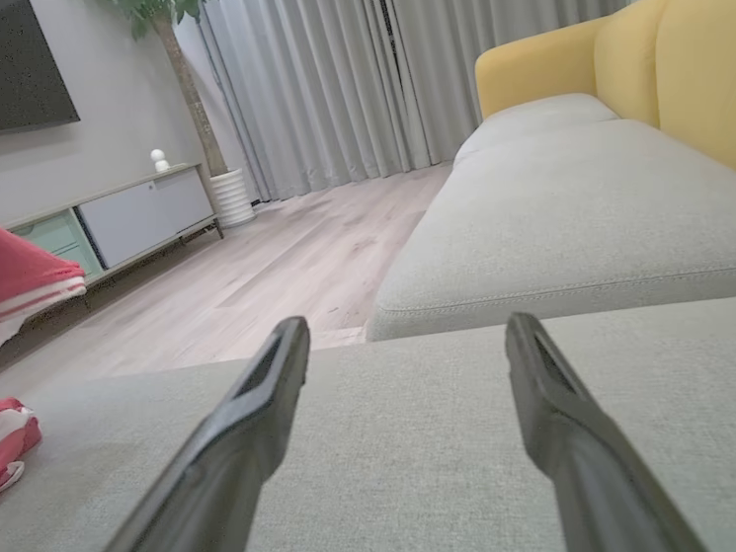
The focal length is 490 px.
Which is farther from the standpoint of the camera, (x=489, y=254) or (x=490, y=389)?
(x=489, y=254)

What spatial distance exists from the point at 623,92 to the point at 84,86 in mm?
2772

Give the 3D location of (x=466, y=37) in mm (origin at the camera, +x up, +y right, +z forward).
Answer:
(1629, 674, 3314)

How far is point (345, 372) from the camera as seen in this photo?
1.339ft

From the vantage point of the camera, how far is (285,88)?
3801mm

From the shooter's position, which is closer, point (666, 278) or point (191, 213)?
point (666, 278)

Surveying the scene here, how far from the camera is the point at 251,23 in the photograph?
12.100ft

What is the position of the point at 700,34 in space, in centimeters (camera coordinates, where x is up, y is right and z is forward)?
(49.1, 67.3, 93.8)

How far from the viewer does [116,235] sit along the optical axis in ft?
7.963

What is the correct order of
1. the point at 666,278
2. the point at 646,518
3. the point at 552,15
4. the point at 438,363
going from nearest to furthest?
the point at 646,518
the point at 438,363
the point at 666,278
the point at 552,15

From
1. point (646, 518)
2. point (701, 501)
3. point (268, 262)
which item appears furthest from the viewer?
point (268, 262)

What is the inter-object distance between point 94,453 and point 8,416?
0.103 metres

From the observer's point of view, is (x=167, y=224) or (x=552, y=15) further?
(x=552, y=15)

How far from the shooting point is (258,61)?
12.409 feet

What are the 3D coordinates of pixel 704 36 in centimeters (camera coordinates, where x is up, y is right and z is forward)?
(47.6, 66.5, 91.5)

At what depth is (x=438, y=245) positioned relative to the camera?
72.2 centimetres

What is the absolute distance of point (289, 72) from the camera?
3743 mm

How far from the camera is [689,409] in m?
0.255

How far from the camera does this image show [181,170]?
9.593 ft

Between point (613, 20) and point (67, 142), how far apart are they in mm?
2704

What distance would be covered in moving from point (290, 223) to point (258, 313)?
1397 mm

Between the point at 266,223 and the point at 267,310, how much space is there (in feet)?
5.399

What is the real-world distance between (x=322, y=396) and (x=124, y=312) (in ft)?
6.943
